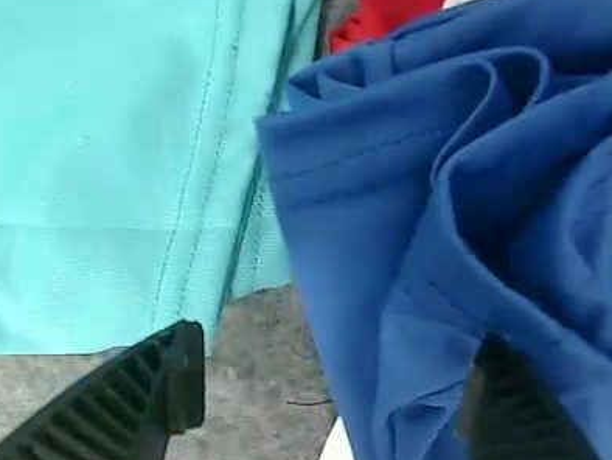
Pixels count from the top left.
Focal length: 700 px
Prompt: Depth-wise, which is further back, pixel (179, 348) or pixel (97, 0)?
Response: pixel (97, 0)

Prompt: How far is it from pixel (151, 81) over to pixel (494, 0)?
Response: I get 0.103 m.

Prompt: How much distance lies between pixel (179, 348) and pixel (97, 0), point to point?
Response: Best guess: 0.113 m.

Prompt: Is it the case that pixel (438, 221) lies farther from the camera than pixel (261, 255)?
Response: No.

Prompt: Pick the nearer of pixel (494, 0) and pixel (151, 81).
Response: Pixel (494, 0), by the look of it.

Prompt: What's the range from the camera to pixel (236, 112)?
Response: Estimated at 0.203 m.

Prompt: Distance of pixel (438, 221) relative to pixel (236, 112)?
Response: The distance is about 0.097 m.

